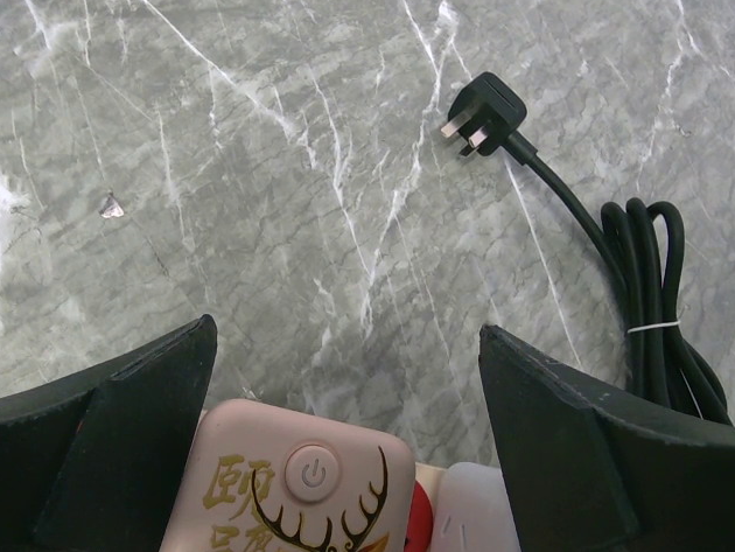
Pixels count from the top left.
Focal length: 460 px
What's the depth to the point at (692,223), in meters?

Estimated at 0.300 m.

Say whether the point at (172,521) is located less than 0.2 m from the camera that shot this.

yes

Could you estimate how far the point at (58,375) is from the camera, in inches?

Roughly 7.0 in from the viewpoint.

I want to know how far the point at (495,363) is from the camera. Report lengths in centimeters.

13.2 cm from the camera.

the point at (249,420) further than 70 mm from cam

yes

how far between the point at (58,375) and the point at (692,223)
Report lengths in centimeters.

It's about 36.5 cm.

